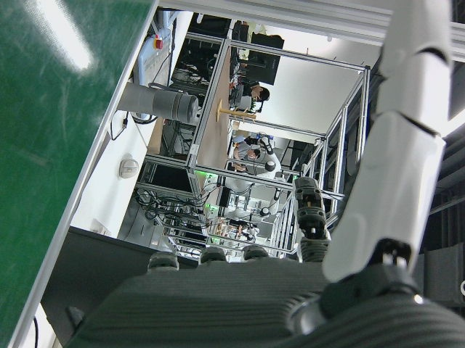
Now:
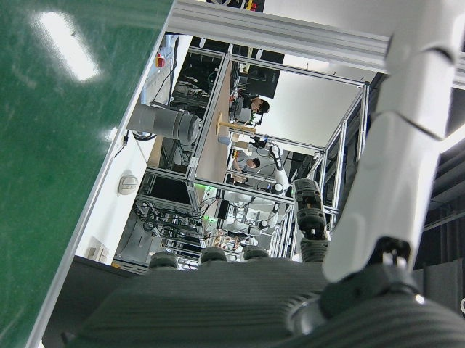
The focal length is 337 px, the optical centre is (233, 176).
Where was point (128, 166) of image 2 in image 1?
[128, 149]
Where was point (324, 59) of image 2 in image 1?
[324, 33]
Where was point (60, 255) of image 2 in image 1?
[61, 213]
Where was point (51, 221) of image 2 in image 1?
[51, 176]
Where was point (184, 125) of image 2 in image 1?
[184, 105]
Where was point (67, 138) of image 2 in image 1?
[65, 91]
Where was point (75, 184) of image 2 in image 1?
[74, 142]
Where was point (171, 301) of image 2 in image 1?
on the gripper
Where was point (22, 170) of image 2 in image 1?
[20, 116]
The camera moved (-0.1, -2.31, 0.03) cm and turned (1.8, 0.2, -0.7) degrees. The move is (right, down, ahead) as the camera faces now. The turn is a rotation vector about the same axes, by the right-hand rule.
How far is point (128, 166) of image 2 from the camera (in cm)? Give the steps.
In image 1: (128, 149)
Lens distortion: small
Corrected for the turn = (128, 149) rotated by (-1.8, -0.2, 0.7) degrees = (127, 158)
Disparity in y = 158 − 166 = -8 px, too small to triangulate
Estimated depth ≈ 111.2 cm
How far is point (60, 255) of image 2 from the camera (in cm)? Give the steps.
In image 1: (61, 213)
Lens distortion: small
Corrected for the turn = (61, 213) rotated by (-1.8, -0.2, 0.7) degrees = (58, 222)
Disparity in y = 222 − 255 = -33 px
Pixels from centre = 222 − 176 = 46 px
Depth = (focal length × move down − pixels from centre × move ahead) ÷ disparity = (337 × (-2.31) − 46 × 0.03) ÷ (-33) = (-778.47 − 1.38) ÷ (-33) = -779.85 ÷ (-33) = 23.6 cm
